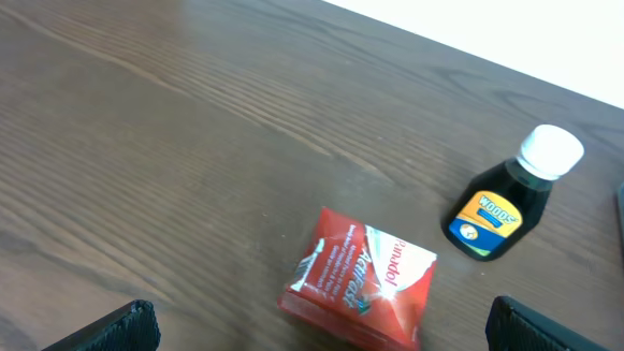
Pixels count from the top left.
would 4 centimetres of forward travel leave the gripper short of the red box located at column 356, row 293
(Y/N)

Y.

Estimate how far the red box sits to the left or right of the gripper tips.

Right: 2.5 centimetres.

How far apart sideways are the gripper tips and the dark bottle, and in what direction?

Right: 12.7 centimetres.

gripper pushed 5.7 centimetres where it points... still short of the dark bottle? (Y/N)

Y.

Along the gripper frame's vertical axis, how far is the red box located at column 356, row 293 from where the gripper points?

Down: 7.0 centimetres.

